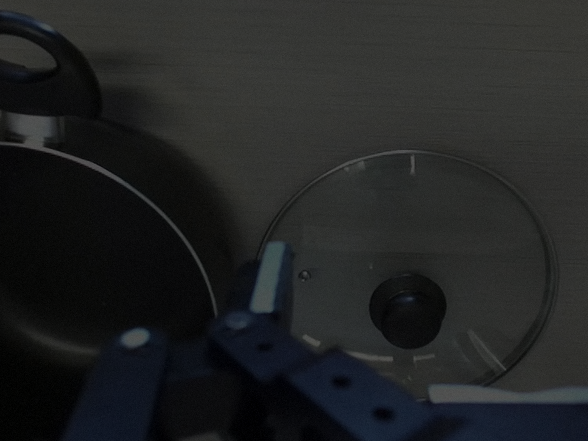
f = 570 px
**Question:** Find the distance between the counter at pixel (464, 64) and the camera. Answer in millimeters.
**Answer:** 394 mm

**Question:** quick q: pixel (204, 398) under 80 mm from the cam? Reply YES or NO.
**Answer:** NO

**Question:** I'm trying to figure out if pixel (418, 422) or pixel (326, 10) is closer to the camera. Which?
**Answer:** pixel (418, 422)

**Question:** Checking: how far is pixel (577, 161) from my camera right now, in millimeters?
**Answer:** 417 mm

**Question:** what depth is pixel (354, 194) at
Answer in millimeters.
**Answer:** 444 mm

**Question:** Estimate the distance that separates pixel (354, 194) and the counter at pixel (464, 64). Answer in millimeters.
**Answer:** 127 mm

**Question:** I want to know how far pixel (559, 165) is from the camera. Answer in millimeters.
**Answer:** 420 mm

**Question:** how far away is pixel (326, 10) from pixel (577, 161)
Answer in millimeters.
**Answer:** 219 mm

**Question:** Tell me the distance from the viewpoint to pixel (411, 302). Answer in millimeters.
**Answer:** 416 mm

